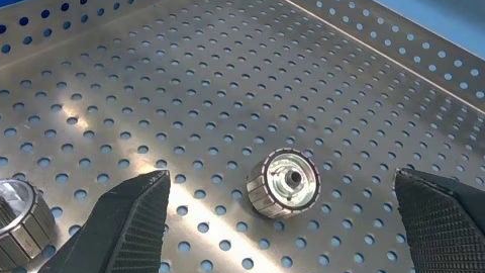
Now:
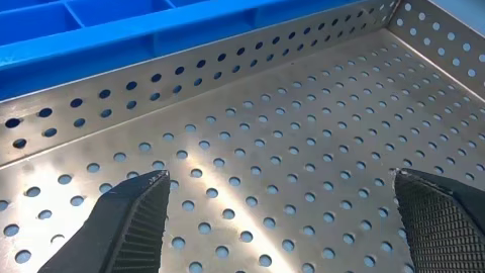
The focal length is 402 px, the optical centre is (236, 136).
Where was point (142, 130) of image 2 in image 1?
[21, 71]
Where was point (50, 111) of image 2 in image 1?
out of view
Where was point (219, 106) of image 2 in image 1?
[91, 45]
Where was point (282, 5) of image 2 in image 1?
out of view
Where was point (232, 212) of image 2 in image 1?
[112, 121]
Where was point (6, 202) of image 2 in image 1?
out of view
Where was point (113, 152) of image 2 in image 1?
out of view
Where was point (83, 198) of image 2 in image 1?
out of view
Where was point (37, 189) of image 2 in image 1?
out of view
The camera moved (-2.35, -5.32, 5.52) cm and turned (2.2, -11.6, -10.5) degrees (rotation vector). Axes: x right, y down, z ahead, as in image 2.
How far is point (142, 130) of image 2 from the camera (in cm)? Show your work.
Same point in image 1: (21, 71)
Lens distortion: small
With the camera's turn undone = (21, 71) rotated by (-2.2, 11.6, 10.5) degrees = (130, 63)
Disparity in y = 63 − 130 = -67 px
Pixels from centre = 63 − 136 = -73 px
Depth = (focal length × move down − pixels from centre × move ahead) ÷ disparity = (402 × (-5.32) − (-73) × 5.52) ÷ (-67) = (-2138.64 − (-402.96)) ÷ (-67) = -1735.68 ÷ (-67) = 25.9 cm
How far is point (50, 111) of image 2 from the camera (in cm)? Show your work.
Same point in image 1: out of view, so can't triangulate
Depth by eye ≈ 21.8 cm
